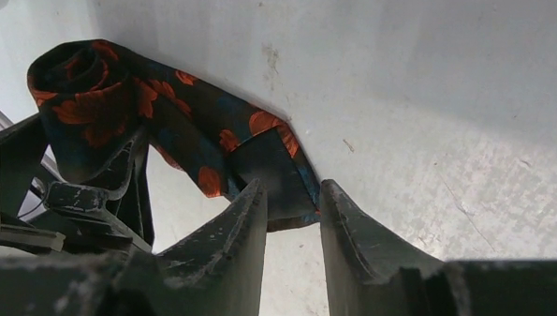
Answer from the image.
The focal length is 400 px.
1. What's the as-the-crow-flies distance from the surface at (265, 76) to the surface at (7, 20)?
338 mm
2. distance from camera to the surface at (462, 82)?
139 mm
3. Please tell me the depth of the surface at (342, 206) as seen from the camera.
110 mm
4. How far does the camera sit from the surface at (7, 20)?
396 mm
